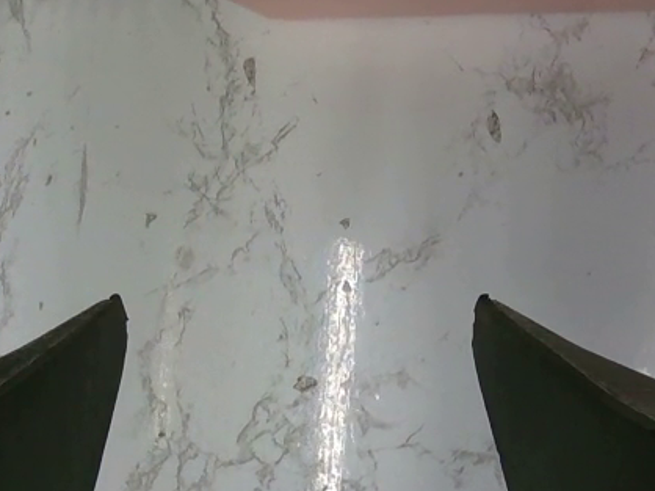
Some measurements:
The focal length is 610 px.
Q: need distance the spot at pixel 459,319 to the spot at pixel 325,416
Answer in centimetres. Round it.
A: 8 centimeters
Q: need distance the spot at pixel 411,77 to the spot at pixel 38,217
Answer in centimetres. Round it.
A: 25 centimeters
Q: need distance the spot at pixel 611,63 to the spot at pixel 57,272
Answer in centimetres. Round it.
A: 32 centimeters
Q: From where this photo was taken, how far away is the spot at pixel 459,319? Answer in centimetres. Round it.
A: 27 centimeters
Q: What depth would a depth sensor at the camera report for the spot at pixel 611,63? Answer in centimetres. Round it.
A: 25 centimeters
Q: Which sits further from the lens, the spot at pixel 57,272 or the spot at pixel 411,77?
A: The spot at pixel 57,272
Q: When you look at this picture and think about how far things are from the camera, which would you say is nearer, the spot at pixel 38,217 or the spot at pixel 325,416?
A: The spot at pixel 325,416
